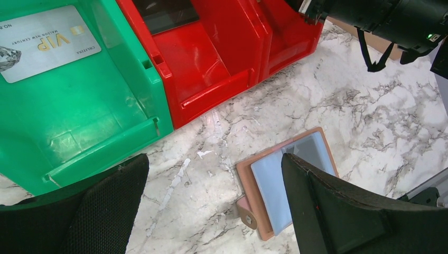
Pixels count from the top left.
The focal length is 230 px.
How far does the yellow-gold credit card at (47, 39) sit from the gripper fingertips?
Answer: About 21.1 cm
